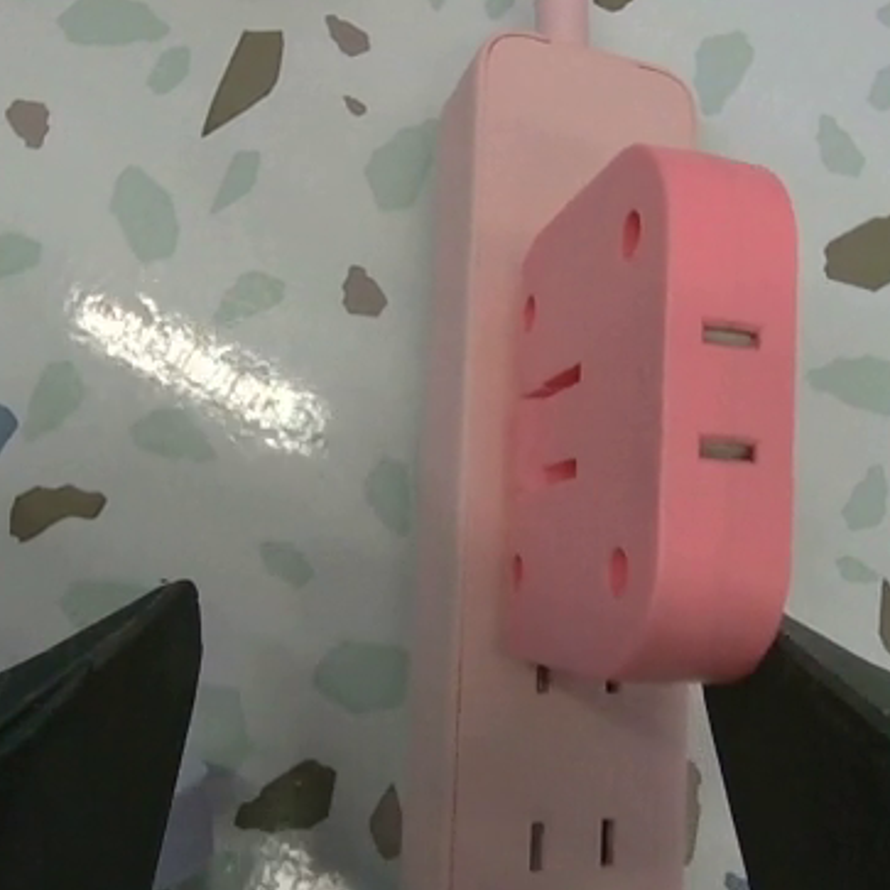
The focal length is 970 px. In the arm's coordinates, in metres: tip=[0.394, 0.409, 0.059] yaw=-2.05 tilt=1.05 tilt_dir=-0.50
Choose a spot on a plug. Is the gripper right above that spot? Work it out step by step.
Plug: at (658, 305)
Spot straight below the gripper: (446, 609)
Error right in the picture ≈ 0.024 m
Error up in the picture ≈ 0.032 m
Picture right, in the arm's axes = (cos(yaw), sin(yaw)) = (cos(-2.05), sin(-2.05)) = (-0.461, -0.887)
Picture up, in the arm's axes = (-sin(yaw), cos(yaw)) = (0.887, -0.461)
Move = error right × picture right + error up × picture up = 0.024 × (-0.461, -0.887) + 0.032 × (0.887, -0.461) = (0.017, -0.036) m
Goal = tip + move = (0.394, 0.409) + (0.017, -0.036) = (0.411, 0.373) m
Distance to move = √(0.017² + (-0.036)²) = 0.040 m
Lined up (within 0.02 m)? 0.040 ≥ 0.02, so no
